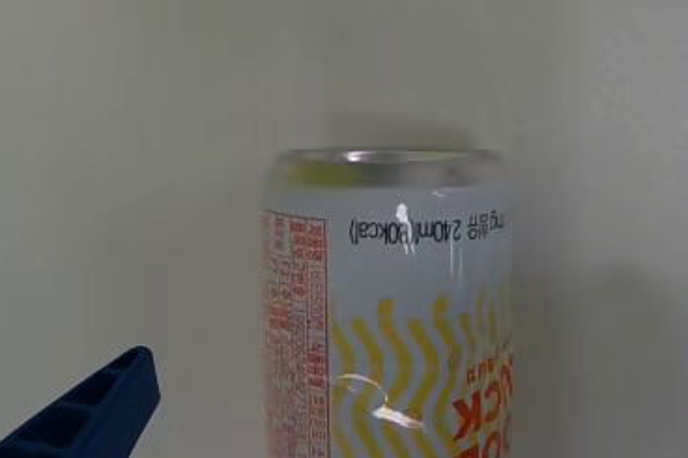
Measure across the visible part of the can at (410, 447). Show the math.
Physical span ≈ 5.0 cm
Edges: (268, 447), (511, 447)
Span in pixels = 511 - 268 = 243 px
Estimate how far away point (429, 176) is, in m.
0.135
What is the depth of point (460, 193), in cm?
13.6
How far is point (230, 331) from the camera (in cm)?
18.8
